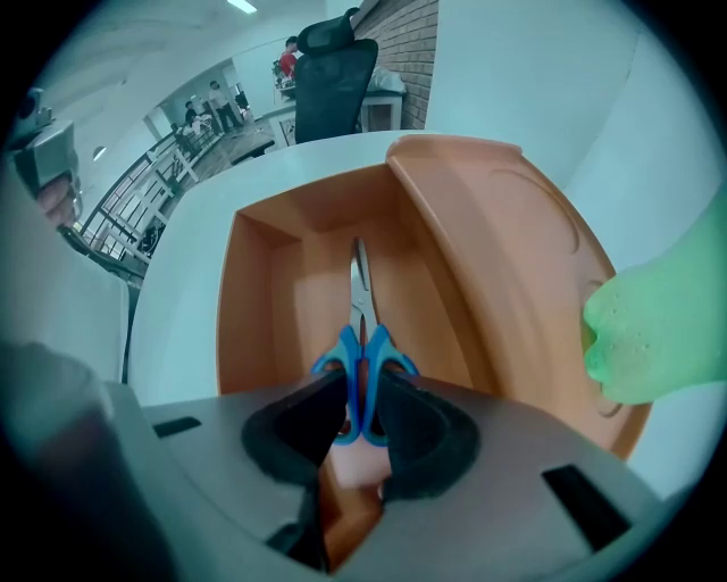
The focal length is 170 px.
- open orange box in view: Yes.
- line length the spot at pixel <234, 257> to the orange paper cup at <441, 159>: No orange paper cup in view.
